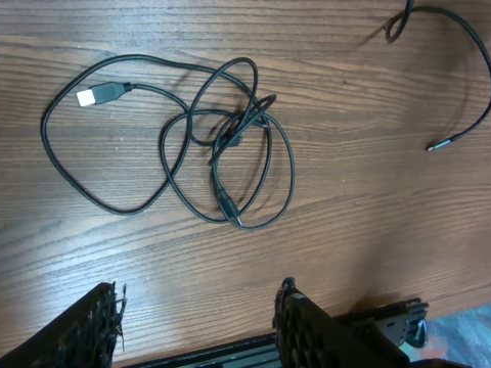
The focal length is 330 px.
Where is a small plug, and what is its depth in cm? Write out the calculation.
Pixel: (105, 92)
Edges: (78, 99), (130, 86)
Size in the image = sqrt((130 - 78)**2 + (99 - 86)**2) = 54 px
Actual size ~ 4.8 cm
Distance = focal length * actual size / size in the image = 330 * 4.8 / 54 = 29.3 cm
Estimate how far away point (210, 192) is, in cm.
37.2
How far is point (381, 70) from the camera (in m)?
0.396
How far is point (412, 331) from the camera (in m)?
0.560
